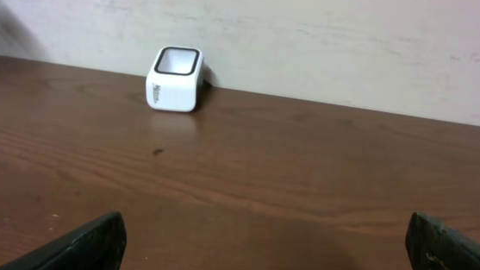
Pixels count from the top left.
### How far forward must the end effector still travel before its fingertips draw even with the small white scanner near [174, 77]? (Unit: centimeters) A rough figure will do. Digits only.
41

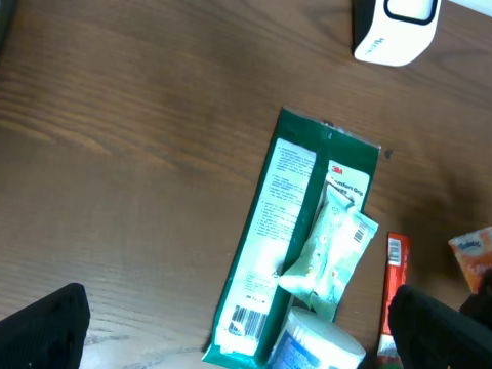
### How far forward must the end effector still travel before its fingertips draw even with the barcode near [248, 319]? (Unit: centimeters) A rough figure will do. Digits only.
19

